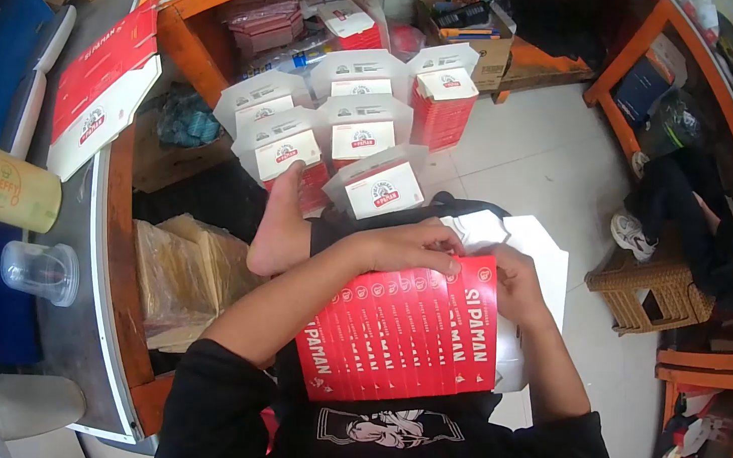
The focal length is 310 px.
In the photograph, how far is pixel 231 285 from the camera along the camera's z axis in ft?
2.087

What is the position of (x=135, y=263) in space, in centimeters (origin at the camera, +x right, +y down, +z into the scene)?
(-34.5, 5.8, 37.1)

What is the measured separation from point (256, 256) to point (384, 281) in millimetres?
266

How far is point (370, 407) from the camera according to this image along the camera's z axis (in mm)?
368

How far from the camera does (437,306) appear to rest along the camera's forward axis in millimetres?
360

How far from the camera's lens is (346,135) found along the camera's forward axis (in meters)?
0.850

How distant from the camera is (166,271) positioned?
1.441ft

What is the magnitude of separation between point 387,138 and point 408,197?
0.186 m

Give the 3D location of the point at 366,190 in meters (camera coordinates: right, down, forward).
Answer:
(0.001, -0.096, 0.774)

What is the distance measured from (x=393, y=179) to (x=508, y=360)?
0.506m

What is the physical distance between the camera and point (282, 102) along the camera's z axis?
81.9cm

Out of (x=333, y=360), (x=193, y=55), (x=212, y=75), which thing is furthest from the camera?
(x=212, y=75)

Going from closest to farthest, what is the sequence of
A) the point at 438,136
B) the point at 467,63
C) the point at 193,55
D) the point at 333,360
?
the point at 333,360, the point at 193,55, the point at 467,63, the point at 438,136

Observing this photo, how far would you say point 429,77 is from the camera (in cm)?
84.8

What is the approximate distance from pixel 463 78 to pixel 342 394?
898 mm

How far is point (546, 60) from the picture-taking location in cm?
107.4

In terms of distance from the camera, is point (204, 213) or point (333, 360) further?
point (204, 213)

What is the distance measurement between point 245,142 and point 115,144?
0.450m

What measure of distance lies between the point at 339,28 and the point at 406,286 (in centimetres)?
71.0

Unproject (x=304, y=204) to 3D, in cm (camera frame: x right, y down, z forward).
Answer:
(-22.2, -8.6, 110.0)

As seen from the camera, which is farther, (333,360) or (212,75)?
(212,75)

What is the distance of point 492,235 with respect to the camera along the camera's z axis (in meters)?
0.458

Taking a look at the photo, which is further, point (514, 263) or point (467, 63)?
point (467, 63)
